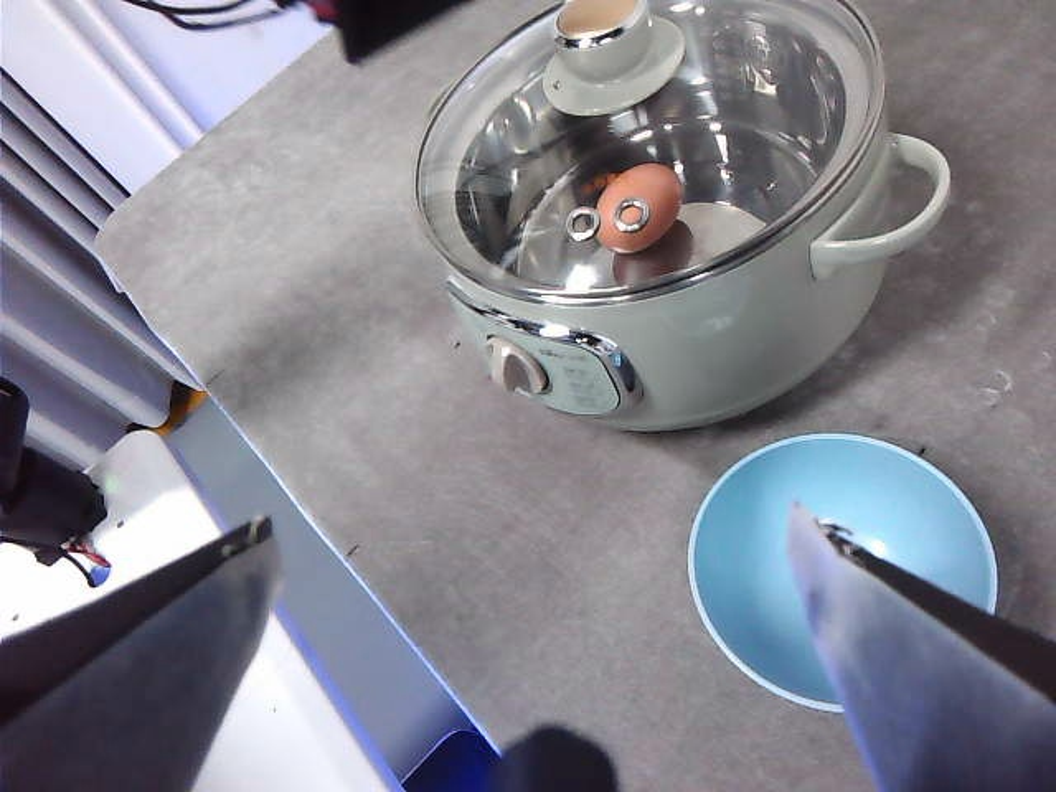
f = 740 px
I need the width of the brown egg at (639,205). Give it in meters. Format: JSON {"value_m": 0.045}
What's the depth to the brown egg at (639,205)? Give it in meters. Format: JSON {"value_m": 0.413}
